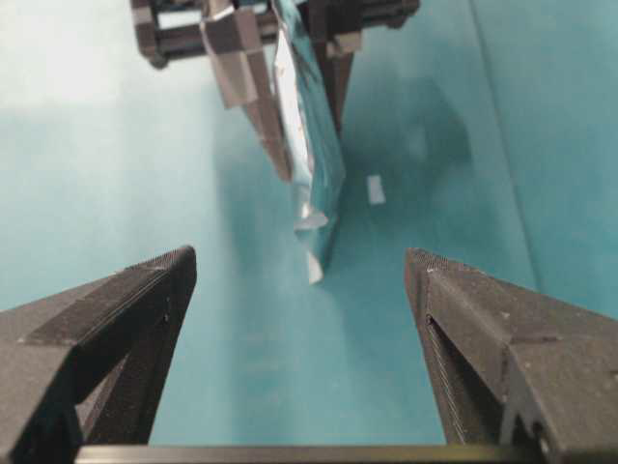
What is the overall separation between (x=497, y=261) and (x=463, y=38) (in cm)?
15.8

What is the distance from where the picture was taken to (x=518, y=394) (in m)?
0.086

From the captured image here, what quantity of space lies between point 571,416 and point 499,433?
0.099ft

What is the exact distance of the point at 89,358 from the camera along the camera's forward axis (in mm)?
98

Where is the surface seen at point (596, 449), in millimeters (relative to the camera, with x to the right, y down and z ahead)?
(36, 25, 77)

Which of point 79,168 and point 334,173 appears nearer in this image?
point 334,173

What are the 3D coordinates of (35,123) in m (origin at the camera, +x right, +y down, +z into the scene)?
(-0.179, -0.078, 0.416)

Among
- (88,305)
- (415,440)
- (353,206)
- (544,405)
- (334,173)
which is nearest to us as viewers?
(544,405)

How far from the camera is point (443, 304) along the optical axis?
0.119 metres

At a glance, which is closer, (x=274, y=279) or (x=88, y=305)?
(x=88, y=305)

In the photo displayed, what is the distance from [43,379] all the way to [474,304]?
0.223 ft

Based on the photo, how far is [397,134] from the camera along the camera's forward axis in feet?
1.342

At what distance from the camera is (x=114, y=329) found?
10.7cm

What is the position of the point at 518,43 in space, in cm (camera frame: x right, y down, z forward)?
(14.5, -13.5, 42.7)

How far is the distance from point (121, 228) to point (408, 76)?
0.699ft

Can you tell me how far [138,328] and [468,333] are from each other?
6.0 centimetres

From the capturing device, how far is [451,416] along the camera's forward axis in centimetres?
12.0

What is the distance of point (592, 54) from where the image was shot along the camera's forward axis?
42.4 centimetres

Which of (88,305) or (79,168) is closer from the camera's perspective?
(88,305)

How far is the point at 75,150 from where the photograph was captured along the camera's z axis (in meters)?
0.410

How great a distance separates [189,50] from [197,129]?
8.9cm

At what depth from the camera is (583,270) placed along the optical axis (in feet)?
1.248

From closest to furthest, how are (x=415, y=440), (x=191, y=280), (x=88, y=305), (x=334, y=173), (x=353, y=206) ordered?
(x=88, y=305)
(x=191, y=280)
(x=334, y=173)
(x=415, y=440)
(x=353, y=206)
